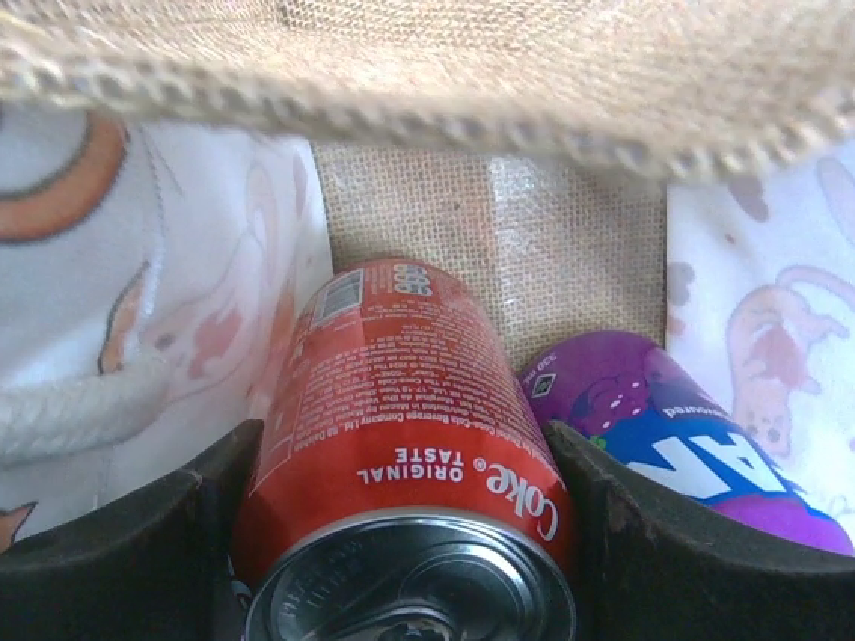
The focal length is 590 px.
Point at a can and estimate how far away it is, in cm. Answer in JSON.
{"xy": [403, 549], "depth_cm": 8.8}
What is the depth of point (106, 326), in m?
0.074
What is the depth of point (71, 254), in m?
0.061
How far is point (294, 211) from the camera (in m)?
0.151
